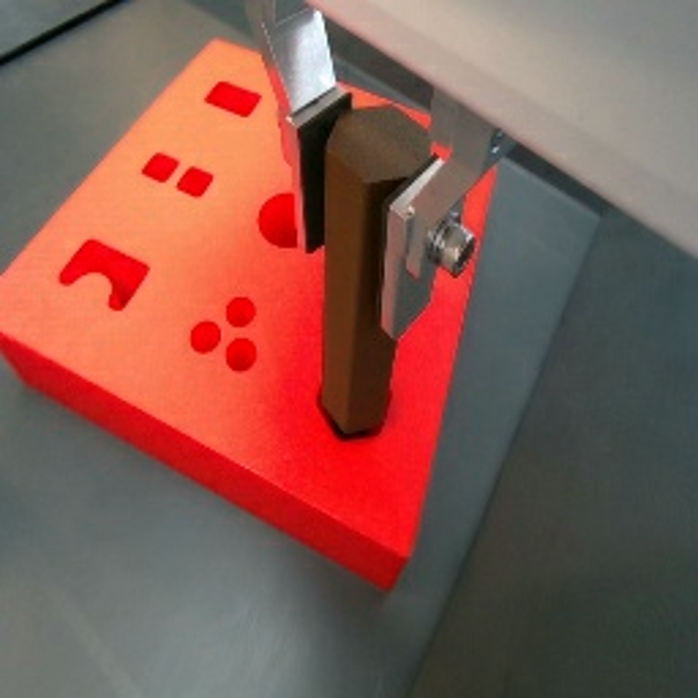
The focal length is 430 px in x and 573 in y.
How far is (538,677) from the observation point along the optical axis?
16.1 cm

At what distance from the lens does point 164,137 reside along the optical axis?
0.905 ft

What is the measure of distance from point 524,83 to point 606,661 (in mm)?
157

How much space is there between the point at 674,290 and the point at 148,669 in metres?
0.314

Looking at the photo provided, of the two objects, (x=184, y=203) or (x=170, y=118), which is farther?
(x=170, y=118)

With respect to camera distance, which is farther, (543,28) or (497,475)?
(497,475)

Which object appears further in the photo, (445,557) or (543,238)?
(543,238)

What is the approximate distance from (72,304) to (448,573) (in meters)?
0.218

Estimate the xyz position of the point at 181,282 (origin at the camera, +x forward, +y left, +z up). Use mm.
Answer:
(225, 85, 27)

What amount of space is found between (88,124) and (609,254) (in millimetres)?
420

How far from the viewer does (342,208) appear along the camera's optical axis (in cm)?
13.2

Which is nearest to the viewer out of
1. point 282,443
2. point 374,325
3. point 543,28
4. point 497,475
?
point 543,28

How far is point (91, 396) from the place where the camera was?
21.2cm

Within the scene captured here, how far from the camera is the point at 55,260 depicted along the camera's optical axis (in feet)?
0.742

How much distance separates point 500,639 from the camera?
180 millimetres

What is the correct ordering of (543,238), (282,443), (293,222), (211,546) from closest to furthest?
(282,443) < (211,546) < (293,222) < (543,238)

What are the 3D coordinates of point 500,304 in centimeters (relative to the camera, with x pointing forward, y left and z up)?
(30.1, -11.3, 2.4)

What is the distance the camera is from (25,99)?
14.28 inches

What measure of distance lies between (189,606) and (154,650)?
0.020 m

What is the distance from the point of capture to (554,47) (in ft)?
0.207

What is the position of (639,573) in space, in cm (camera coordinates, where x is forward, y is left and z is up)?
(16.2, -11.5, -6.5)

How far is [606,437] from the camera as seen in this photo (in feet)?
0.690

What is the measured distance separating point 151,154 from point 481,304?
0.761 feet
